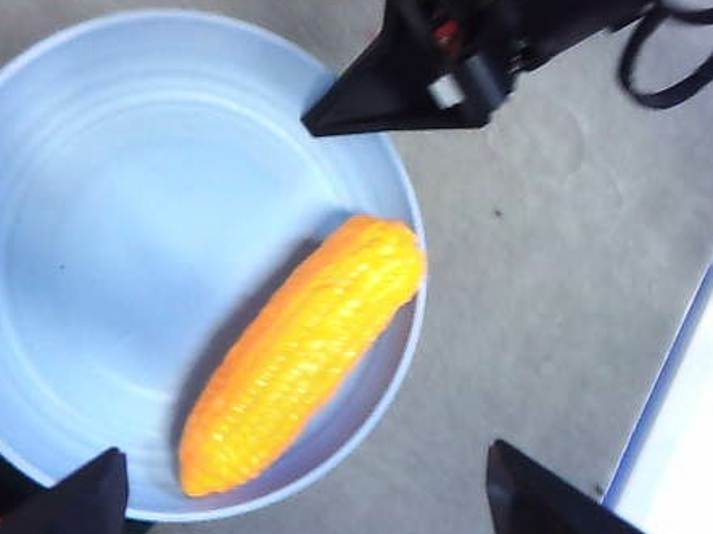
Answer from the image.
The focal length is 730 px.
How far away does point (213, 200) sit from the point where this was shot in mm?
=> 367
Please determine how far apart point (549, 20) and point (551, 356) are. (Unit: mm)
=> 206
Is point (94, 476) at a shallower depth than point (633, 314)? (Y/N)
=> Y
